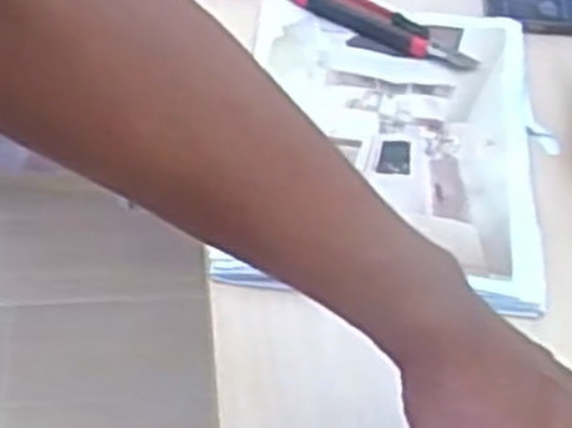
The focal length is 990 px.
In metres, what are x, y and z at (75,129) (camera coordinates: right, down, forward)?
(-0.075, -0.030, 0.353)

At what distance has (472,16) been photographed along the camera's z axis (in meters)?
0.827

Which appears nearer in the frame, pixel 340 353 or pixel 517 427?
pixel 517 427

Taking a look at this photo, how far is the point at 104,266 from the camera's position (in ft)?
5.575

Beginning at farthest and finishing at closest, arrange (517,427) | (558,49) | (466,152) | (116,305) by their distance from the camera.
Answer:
1. (116,305)
2. (558,49)
3. (466,152)
4. (517,427)

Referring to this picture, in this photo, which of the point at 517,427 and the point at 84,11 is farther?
the point at 517,427

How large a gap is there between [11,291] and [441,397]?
52.47 inches

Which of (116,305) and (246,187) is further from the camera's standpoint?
(116,305)

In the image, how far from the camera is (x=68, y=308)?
64.76 inches

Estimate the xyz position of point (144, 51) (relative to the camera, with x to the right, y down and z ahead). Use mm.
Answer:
(-48, -55, 341)

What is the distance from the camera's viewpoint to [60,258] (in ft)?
5.580

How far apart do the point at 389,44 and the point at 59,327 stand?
3.247 feet

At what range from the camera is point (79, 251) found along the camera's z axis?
171.3cm

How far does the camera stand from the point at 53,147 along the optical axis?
1.203 ft

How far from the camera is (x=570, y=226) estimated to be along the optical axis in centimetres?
69.1

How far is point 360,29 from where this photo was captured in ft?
2.655

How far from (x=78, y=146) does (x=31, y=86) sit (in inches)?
1.25

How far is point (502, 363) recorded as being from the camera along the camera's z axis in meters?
0.440

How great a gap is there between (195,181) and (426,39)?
0.464 metres

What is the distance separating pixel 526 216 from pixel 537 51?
0.622ft

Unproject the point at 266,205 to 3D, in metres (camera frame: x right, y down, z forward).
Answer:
(-0.007, -0.003, 0.381)

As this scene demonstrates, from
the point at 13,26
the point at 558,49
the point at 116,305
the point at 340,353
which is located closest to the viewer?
the point at 13,26
